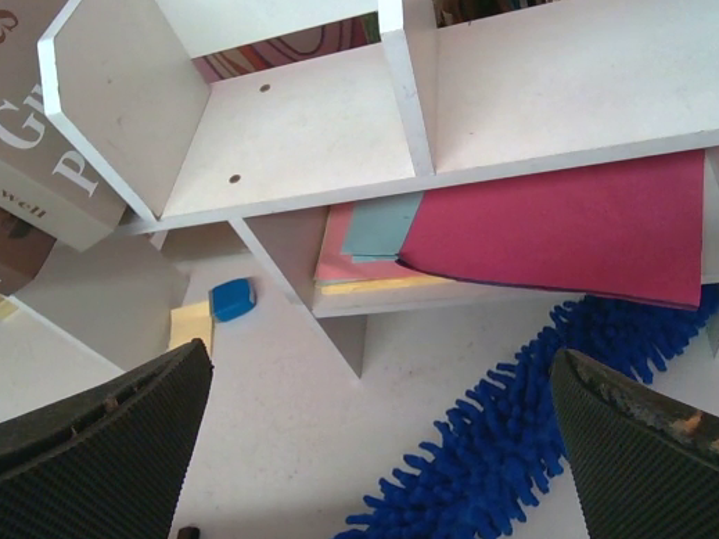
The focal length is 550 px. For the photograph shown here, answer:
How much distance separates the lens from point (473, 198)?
43.8 centimetres

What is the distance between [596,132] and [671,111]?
3.8 centimetres

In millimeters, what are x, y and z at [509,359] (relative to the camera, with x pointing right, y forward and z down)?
(137, 494, 83)

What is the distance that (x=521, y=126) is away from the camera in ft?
1.006

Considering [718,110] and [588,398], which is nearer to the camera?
[588,398]

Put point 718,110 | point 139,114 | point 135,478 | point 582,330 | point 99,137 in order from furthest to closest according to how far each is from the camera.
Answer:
point 582,330 > point 139,114 > point 99,137 > point 718,110 > point 135,478

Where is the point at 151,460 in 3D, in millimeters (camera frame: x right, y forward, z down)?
(-43, 114, 40)

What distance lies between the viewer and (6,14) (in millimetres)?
336

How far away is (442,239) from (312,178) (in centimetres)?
13.0

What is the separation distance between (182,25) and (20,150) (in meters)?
0.153

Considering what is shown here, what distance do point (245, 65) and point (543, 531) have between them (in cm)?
44.2

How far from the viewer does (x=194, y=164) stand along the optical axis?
0.390 metres

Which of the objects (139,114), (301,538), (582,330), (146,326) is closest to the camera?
(139,114)

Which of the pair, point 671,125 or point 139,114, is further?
point 139,114

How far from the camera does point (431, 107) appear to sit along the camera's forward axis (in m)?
0.315

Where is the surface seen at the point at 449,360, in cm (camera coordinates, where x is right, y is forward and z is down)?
(8.5, 51.3, 8.7)

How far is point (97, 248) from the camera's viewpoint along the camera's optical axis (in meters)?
0.567

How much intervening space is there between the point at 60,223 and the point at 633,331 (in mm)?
397

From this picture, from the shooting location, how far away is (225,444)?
0.541 metres

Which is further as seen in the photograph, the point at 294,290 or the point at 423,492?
the point at 294,290

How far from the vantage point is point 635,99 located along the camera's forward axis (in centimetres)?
29.1

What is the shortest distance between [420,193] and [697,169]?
0.209m

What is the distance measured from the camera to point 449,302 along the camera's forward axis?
1.350 feet
